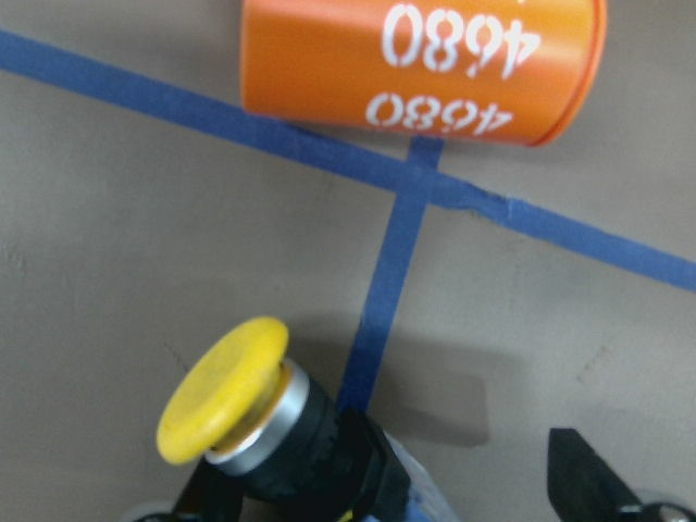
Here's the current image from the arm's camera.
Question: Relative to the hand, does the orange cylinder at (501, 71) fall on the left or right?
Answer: Right

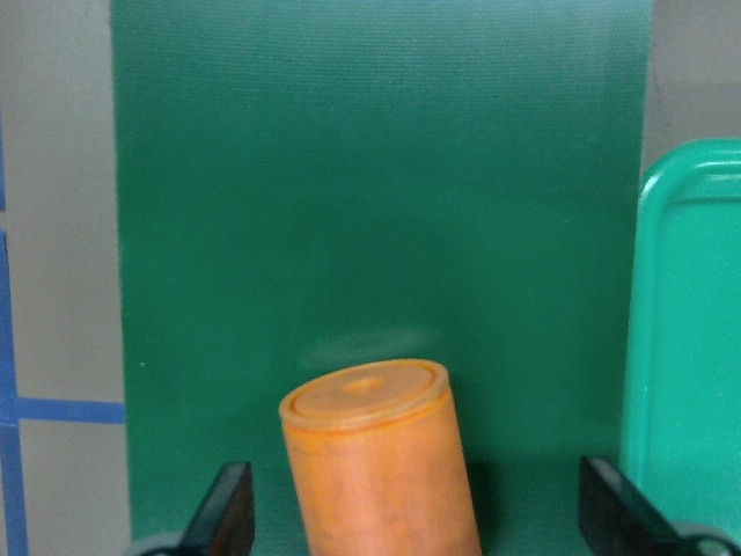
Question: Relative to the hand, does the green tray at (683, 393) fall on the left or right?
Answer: Right

